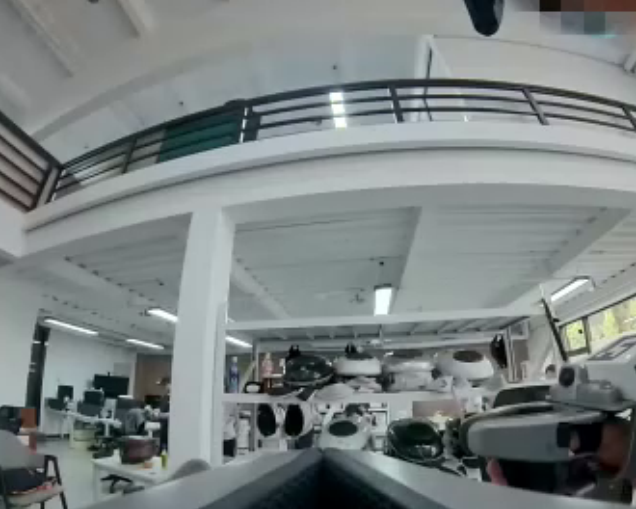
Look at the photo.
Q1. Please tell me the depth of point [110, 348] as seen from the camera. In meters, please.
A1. around 5.458 meters

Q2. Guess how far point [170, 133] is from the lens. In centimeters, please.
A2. around 272.0 centimeters

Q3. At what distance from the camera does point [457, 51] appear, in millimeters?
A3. around 2791 millimeters

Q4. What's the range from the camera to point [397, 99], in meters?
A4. around 2.363 meters

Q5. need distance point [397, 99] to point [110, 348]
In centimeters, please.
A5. around 696.0 centimeters

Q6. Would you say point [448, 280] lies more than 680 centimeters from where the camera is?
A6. no

